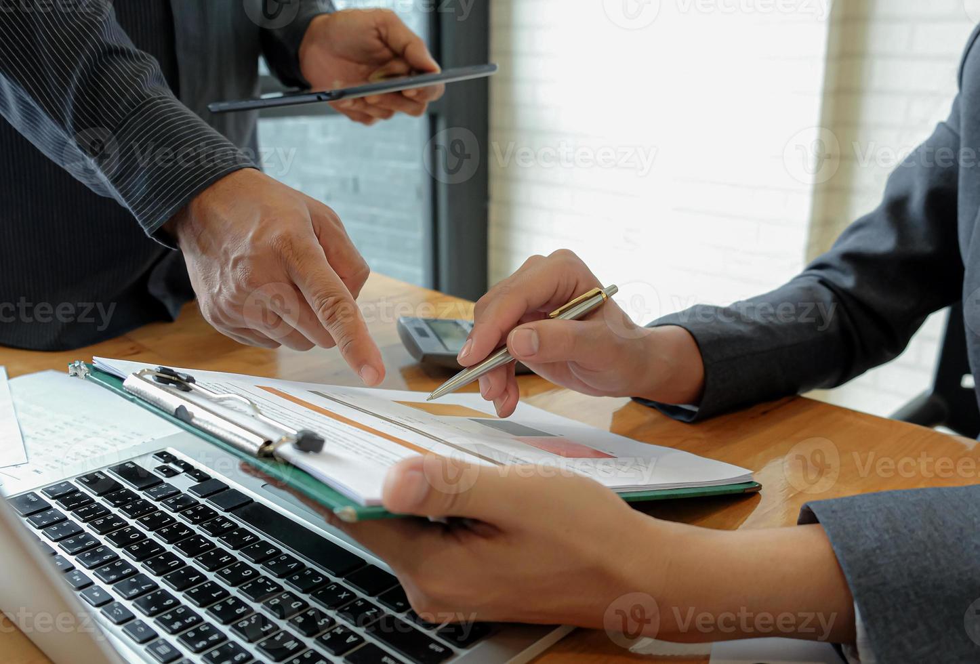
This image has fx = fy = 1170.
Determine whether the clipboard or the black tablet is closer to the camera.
The clipboard.
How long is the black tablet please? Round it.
22 cm.
